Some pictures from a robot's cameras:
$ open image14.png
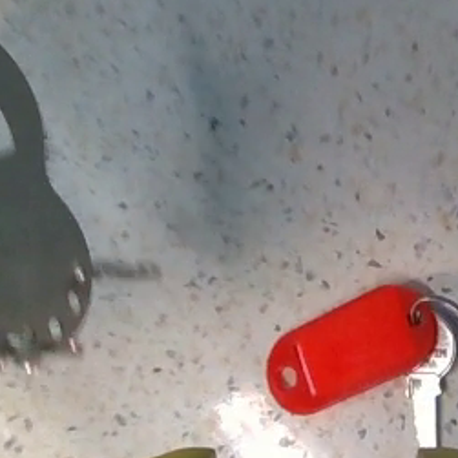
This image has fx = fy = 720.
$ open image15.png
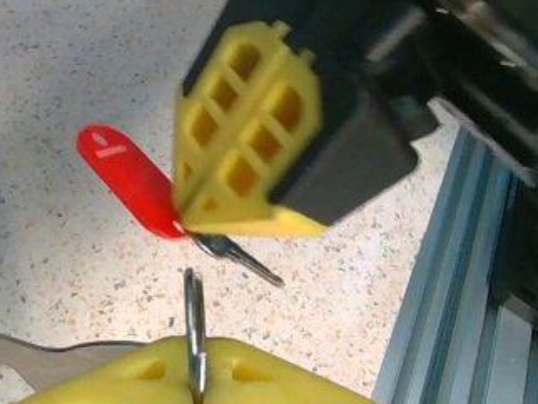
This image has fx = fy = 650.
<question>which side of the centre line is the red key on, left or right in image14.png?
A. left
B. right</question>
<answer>B</answer>
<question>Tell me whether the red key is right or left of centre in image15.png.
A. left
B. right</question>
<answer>A</answer>
